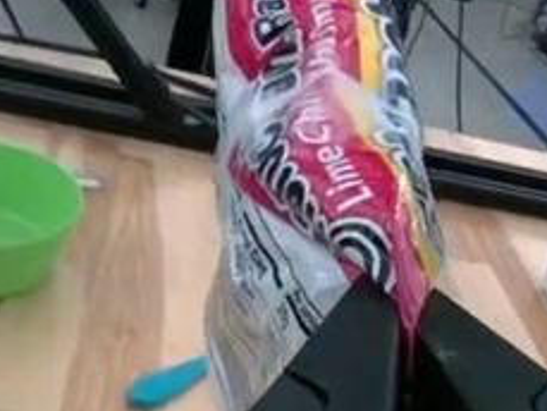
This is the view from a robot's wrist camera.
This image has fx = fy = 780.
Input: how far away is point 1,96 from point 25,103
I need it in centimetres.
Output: 1.9
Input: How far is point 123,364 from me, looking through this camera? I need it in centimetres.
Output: 42.8
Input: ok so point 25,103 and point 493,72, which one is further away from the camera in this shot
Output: point 493,72
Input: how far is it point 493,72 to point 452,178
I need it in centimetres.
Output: 391.6
